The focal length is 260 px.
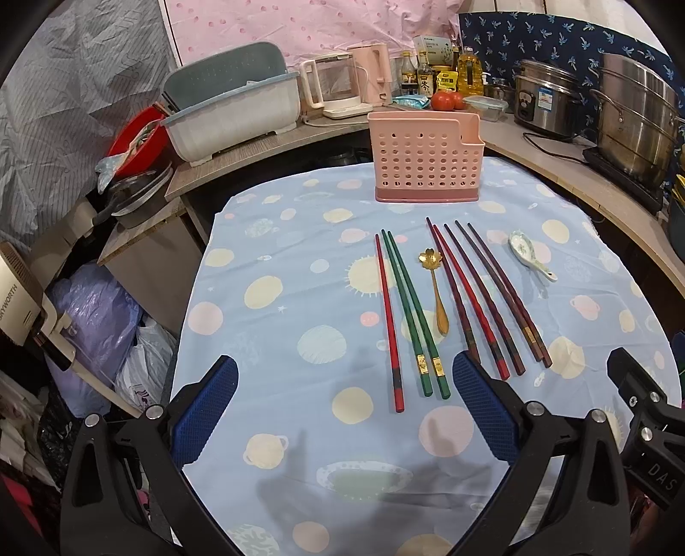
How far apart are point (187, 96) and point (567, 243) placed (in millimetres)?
1068

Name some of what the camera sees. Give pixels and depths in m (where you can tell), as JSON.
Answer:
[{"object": "grey dish bin", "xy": [231, 116], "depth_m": 0.556}, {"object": "pink perforated utensil holder", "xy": [426, 158], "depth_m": 0.363}, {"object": "blue patterned tablecloth", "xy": [300, 300], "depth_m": 0.302}, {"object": "rice cooker", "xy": [546, 101]}, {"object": "gold flower spoon", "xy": [437, 291], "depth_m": 0.283}, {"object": "white ceramic spoon", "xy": [529, 255], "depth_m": 0.295}]

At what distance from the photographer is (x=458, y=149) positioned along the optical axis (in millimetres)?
343

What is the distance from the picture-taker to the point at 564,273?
0.863 ft

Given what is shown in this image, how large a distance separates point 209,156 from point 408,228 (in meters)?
0.602

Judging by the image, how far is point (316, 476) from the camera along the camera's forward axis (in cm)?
16.7

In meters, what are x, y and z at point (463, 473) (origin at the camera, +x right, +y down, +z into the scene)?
(0.095, 0.154, 0.148)

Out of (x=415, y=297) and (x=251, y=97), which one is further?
(x=251, y=97)

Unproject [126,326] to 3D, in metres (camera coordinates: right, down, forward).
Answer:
(-0.778, 0.177, 0.694)

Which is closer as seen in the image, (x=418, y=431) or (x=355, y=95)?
(x=418, y=431)

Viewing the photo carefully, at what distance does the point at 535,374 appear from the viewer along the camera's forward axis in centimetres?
19.0

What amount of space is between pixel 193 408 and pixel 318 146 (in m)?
0.808

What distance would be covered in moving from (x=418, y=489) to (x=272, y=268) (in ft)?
1.007

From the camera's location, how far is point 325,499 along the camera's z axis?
0.499 feet

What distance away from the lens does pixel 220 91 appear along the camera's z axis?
660mm

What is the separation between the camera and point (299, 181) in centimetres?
54.2

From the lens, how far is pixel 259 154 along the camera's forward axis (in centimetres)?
56.9

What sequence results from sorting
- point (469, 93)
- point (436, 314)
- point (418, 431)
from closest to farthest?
point (418, 431)
point (436, 314)
point (469, 93)
